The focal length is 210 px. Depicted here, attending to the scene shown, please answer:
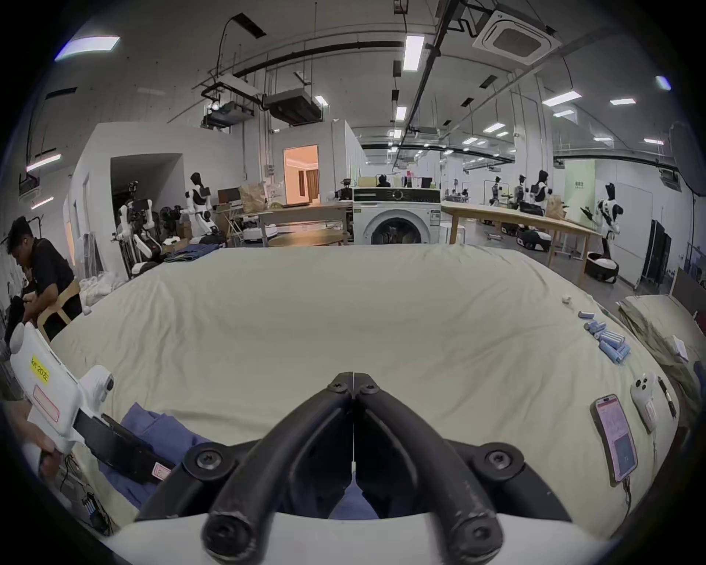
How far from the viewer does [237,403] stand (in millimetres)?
224

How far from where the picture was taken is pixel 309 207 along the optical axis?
4.822ft

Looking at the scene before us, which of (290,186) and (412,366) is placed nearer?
(412,366)

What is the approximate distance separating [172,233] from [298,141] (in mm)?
4382

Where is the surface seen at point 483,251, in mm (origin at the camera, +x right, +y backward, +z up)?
(589, -821, 142)

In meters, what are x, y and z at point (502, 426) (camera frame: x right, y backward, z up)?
(0.183, -0.173, -0.176)

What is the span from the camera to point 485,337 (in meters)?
0.327

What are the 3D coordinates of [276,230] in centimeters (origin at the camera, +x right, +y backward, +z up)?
(-153.2, -392.7, 104.3)

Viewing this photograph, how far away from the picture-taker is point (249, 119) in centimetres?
436.1

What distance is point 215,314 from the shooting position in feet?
1.403

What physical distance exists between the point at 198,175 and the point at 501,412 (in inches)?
174.19

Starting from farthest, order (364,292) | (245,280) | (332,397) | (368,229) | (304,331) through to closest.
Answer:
(368,229)
(245,280)
(364,292)
(304,331)
(332,397)

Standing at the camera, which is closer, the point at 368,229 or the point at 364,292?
the point at 364,292

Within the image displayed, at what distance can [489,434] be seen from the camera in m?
0.168

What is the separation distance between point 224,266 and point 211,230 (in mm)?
3270

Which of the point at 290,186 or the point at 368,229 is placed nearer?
the point at 368,229

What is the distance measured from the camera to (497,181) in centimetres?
472.3

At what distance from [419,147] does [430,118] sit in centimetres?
166.7

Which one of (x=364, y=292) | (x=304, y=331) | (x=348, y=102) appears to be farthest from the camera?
(x=348, y=102)

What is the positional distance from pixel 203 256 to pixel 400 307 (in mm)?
1027

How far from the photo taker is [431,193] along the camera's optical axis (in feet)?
3.971

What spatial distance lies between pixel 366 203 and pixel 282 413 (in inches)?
50.20

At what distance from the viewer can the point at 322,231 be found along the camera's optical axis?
2118 millimetres
